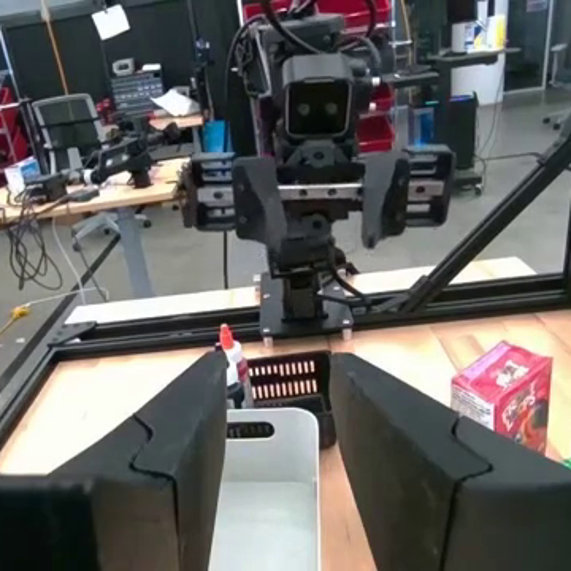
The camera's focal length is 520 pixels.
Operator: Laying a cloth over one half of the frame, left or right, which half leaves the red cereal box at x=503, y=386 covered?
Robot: right
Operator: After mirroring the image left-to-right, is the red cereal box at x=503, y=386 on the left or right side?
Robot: left
